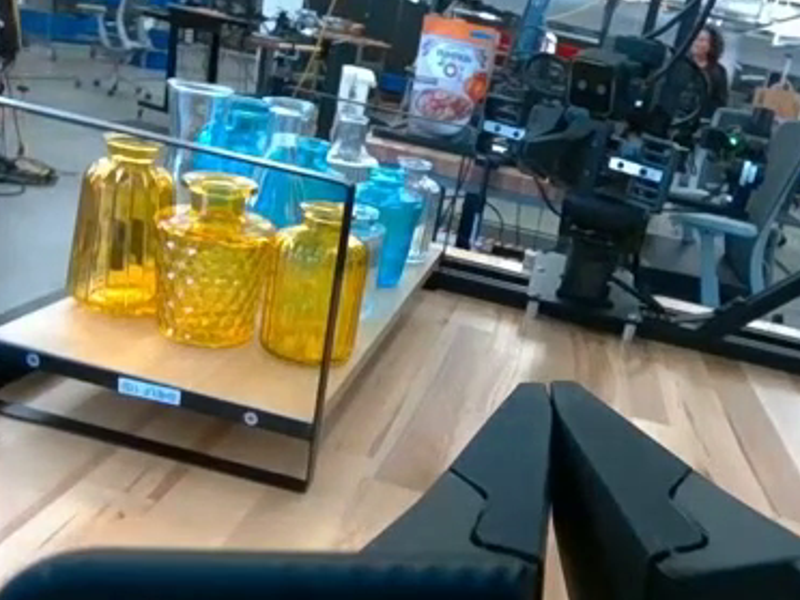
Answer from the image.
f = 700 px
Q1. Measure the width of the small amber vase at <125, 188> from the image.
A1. about 5.1 cm

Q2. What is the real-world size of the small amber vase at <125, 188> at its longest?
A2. about 11.3 cm

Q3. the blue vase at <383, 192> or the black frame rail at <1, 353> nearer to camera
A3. the black frame rail

